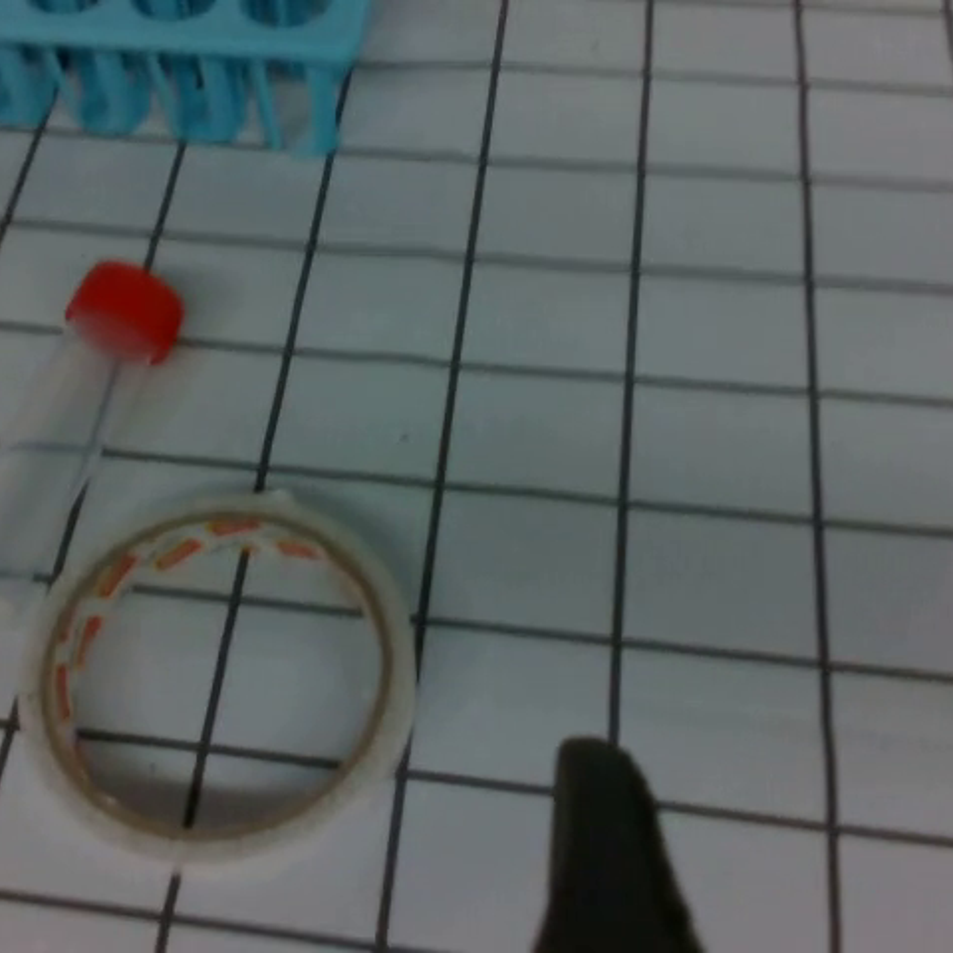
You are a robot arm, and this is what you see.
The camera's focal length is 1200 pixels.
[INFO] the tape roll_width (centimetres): 10
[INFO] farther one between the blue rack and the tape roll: blue rack
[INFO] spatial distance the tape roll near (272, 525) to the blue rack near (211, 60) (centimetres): 16
